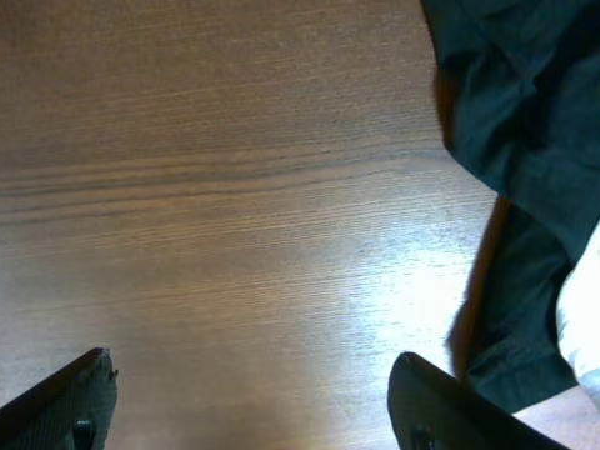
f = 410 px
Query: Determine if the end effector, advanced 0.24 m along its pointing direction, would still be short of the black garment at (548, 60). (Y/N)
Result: N.
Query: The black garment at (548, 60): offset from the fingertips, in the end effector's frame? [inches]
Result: Right by 6.9 in, then up by 2.4 in, then forward by 7.4 in.
